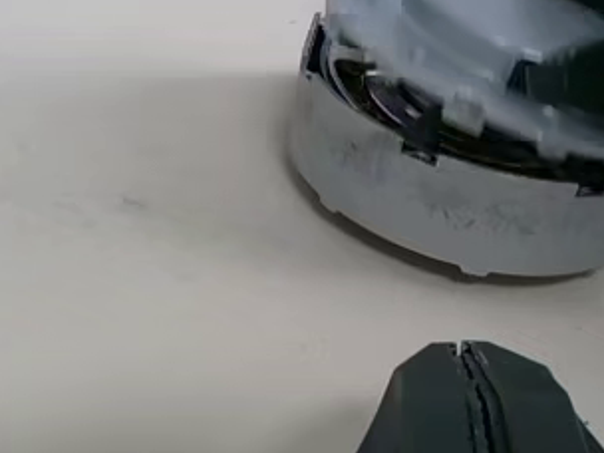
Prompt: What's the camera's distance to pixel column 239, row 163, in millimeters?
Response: 183 mm

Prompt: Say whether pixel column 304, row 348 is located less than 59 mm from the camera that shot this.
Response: No

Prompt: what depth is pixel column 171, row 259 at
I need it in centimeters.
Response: 15.2 cm

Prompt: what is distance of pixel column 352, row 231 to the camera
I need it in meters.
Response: 0.171 m

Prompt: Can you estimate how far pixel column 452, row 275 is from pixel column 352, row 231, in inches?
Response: 0.9 in

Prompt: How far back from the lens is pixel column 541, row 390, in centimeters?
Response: 7.6 cm

